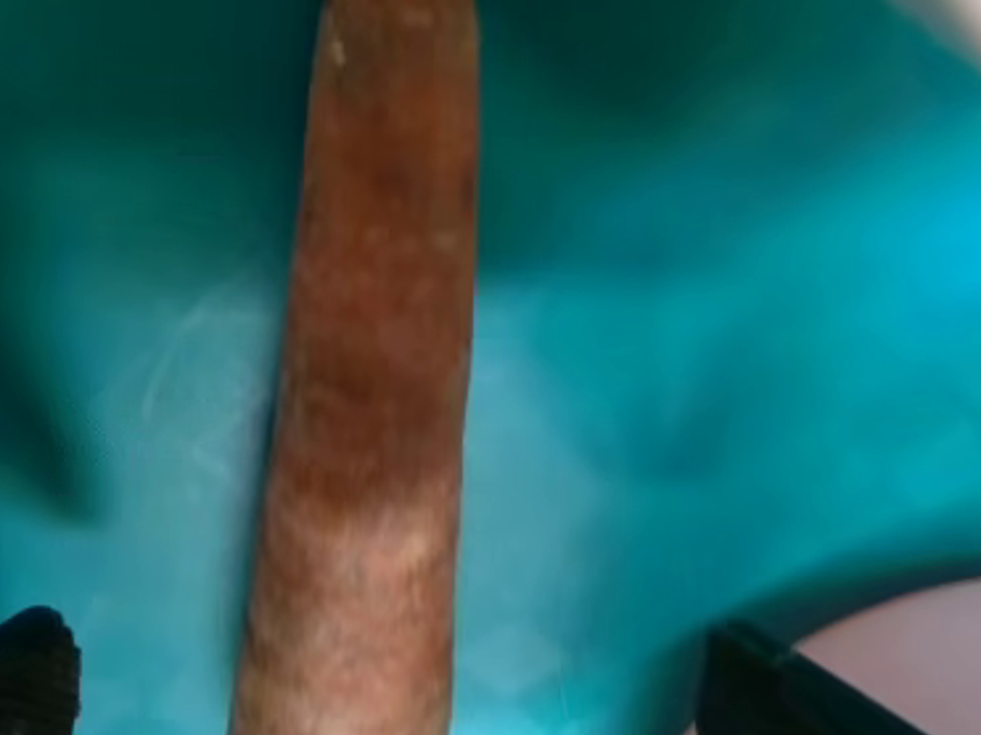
| the carrot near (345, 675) offset from gripper (L/R) | Left 0.4 cm |
